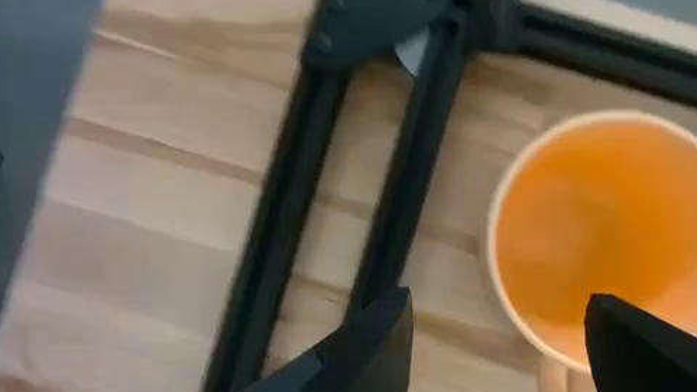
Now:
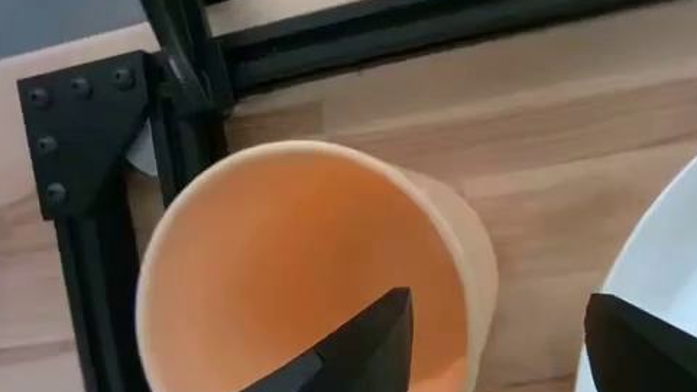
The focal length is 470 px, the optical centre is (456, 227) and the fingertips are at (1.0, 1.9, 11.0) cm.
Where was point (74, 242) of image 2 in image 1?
[311, 93]
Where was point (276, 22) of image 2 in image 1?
[564, 13]
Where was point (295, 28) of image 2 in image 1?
[576, 26]
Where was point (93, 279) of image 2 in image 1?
[314, 131]
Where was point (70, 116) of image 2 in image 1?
out of view
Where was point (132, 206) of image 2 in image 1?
[352, 85]
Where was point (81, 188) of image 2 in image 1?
[346, 51]
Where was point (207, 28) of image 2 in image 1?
out of view
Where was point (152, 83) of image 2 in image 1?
[447, 4]
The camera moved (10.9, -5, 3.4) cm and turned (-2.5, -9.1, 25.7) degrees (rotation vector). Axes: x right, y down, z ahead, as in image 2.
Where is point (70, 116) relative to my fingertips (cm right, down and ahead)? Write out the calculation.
Match in image 1: out of view, so can't triangulate
Estimated depth ≈ 22.4 cm
Right of the camera ≈ -18.7 cm
Down from the camera ≈ -5.4 cm
Offset = (right, down, depth) - fingertips = (-18.7, -5.4, 22.4) - (1.0, 1.9, 11.0) = (-19.7, -7.3, 11.4) cm
Between the fingers? no
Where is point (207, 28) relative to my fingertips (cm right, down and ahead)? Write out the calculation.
Match in image 1: out of view, so can't triangulate
Estimated depth ≈ 22.1 cm
Right of the camera ≈ -11.9 cm
Down from the camera ≈ -9.5 cm
Offset = (right, down, depth) - fingertips = (-11.9, -9.5, 22.1) - (1.0, 1.9, 11.0) = (-12.9, -11.4, 11.1) cm
Between the fingers? no
